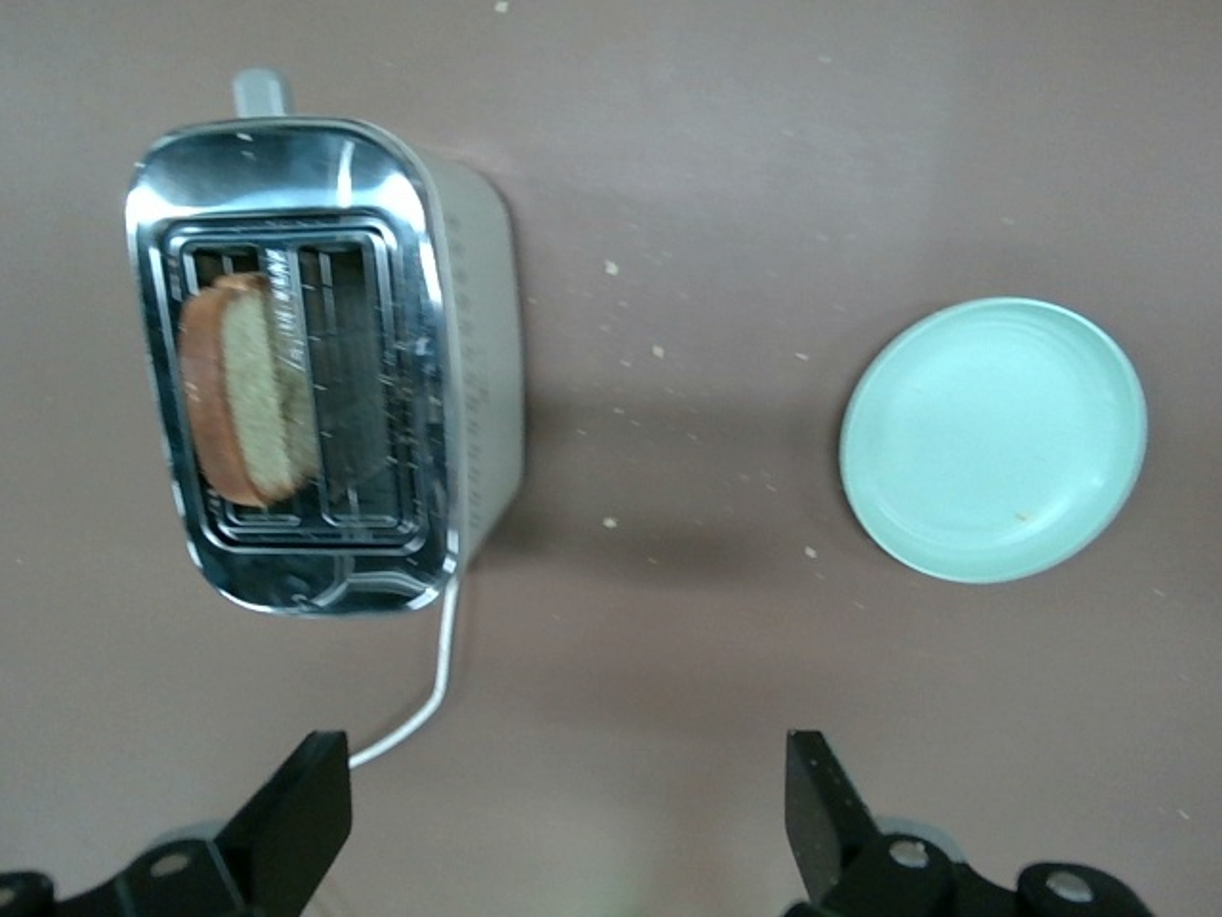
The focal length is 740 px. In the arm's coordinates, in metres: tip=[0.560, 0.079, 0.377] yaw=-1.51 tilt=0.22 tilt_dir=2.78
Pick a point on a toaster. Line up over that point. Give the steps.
Toaster: pixel (379, 243)
Spot straight below the gripper: (651, 399)
Error right in the picture ≈ -0.117 m
Error up in the picture ≈ 0.109 m
Picture right, in the arm's axes = (cos(yaw), sin(yaw)) = (cos(-1.51), sin(-1.51)) = (0.061, -0.998)
Picture up, in the arm's axes = (-sin(yaw), cos(yaw)) = (0.998, 0.061)
Move = error right · picture right + error up · picture up = -0.117 · (0.061, -0.998) + 0.109 · (0.998, 0.061) = (0.102, 0.123) m
Goal = tip + move = (0.560, 0.079) + (0.102, 0.123) = (0.662, 0.202) m
Distance to move = √(0.102² + 0.123²) = 0.160 m
Already lined up (within 0.02 m)? 0.160 ≥ 0.02, so no
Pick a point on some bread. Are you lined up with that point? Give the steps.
Bread: pixel (243, 381)
Spot straight below the gripper: (651, 399)
Error right in the picture ≈ -0.173 m
Error up in the picture ≈ 0.052 m
Picture right, in the arm's axes = (cos(yaw), sin(yaw)) = (cos(-1.51), sin(-1.51)) = (0.061, -0.998)
Picture up, in the arm's axes = (-sin(yaw), cos(yaw)) = (0.998, 0.061)
Move = error right · picture right + error up · picture up = -0.173 · (0.061, -0.998) + 0.052 · (0.998, 0.061) = (0.041, 0.176) m
Goal = tip + move = (0.560, 0.079) + (0.041, 0.176) = (0.601, 0.255) m
Distance to move = √(0.041² + 0.176²) = 0.181 m
Lined up (within 0.02 m)? 0.181 ≥ 0.02, so no
